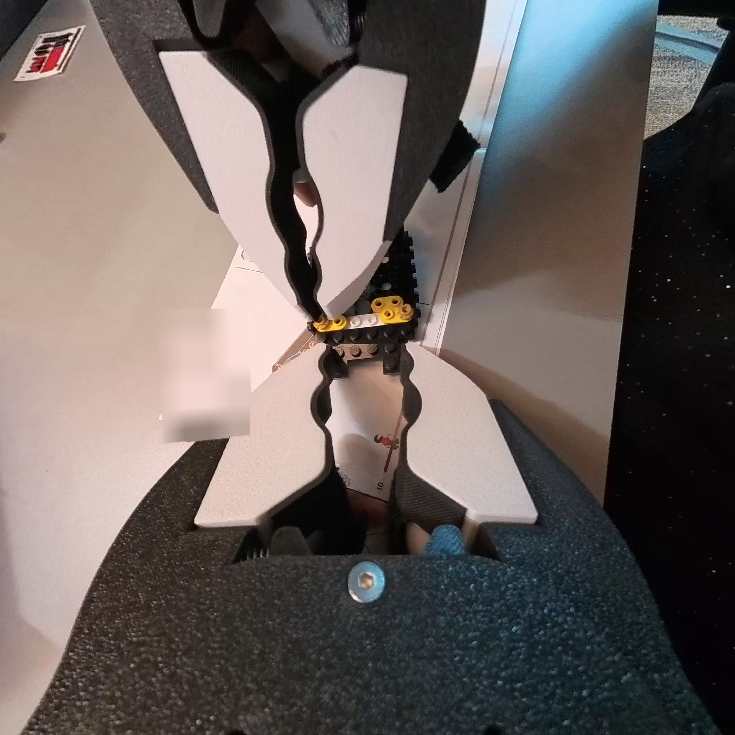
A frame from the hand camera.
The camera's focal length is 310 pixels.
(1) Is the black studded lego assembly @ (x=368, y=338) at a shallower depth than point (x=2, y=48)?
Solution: yes
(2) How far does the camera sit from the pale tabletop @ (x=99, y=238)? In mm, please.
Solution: That's 206 mm.
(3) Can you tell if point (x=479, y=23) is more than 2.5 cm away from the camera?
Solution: yes
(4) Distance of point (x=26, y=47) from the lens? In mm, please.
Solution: I'd say 299 mm.
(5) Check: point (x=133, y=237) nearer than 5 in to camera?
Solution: no
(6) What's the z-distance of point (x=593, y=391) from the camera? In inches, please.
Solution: Somewhere near 5.1 in.
